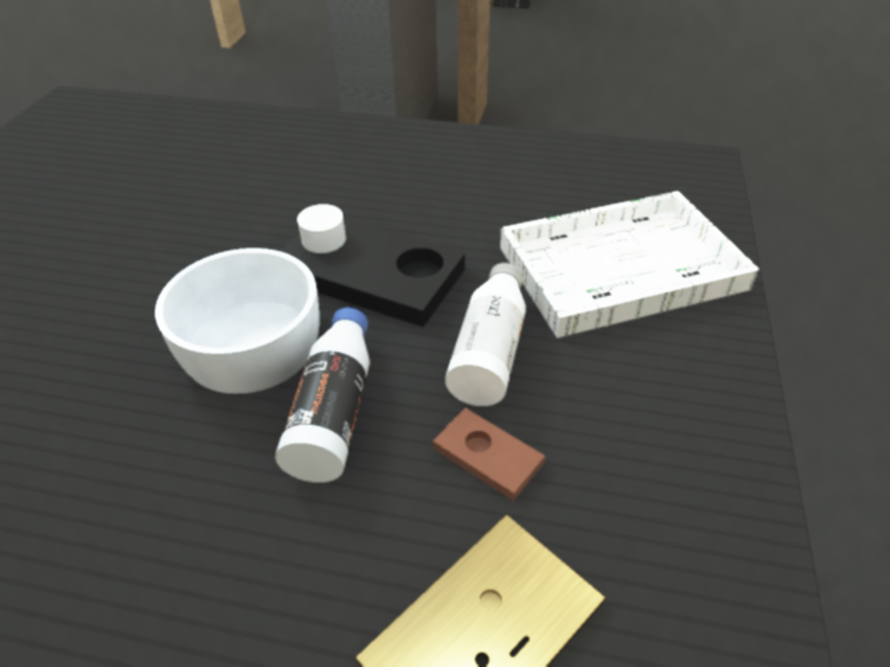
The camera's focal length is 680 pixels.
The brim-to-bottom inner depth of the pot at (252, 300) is 54 millimeters.
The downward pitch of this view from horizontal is 45 degrees.
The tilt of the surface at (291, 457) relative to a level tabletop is 90 degrees.
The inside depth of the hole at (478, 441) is 9 millimeters.
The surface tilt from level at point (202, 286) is 86 degrees.
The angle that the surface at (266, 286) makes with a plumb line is 10 degrees.
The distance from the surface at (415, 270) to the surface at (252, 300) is 158 millimeters.
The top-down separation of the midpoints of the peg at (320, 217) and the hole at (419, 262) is 104 millimeters.
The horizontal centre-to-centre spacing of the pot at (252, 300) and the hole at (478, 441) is 230 millimeters.
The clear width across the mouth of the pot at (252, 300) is 121 millimeters.
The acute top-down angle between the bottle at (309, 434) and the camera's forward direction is 6 degrees.
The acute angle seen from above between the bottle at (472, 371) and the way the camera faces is 15 degrees.
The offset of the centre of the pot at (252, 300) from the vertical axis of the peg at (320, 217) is 135 millimeters.
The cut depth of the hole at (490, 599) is 5 millimeters.
